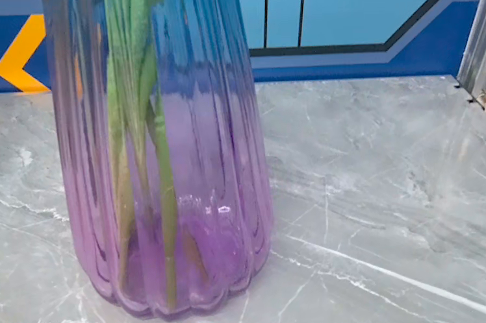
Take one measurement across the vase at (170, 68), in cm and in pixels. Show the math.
True size ~ 8.4 cm
Endpoints: (52, 84), (248, 58)
Apparent size = sqrt((248 - 52)**2 + (84 - 58)**2) = 198 px
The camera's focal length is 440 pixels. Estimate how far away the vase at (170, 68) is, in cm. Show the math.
Depth = focal length * true size / apparent size = 440 * 8.4 / 198 = 18.7 cm
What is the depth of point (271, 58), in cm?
46.5
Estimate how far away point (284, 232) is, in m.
0.286
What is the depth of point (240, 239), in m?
0.222
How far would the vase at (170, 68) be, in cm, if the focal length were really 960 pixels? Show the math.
Depth = focal length * true size / apparent size = 960 * 8.4 / 198 = 40.7 cm
